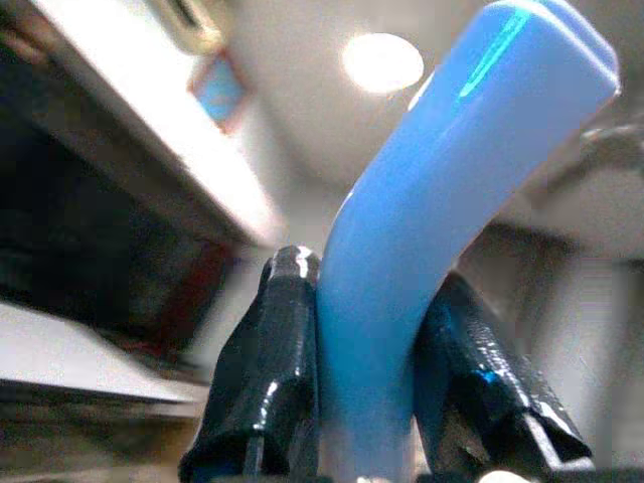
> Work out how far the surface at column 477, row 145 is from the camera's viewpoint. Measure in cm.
About 6.3 cm from the camera.
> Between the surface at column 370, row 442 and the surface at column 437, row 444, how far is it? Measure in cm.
That's roughly 1.7 cm.
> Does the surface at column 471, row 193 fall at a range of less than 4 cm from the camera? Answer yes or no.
no
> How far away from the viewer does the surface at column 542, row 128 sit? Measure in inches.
2.5 in from the camera.
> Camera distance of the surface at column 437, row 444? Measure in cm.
It's about 6.7 cm away.
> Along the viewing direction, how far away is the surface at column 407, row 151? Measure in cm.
The depth is 6.6 cm.
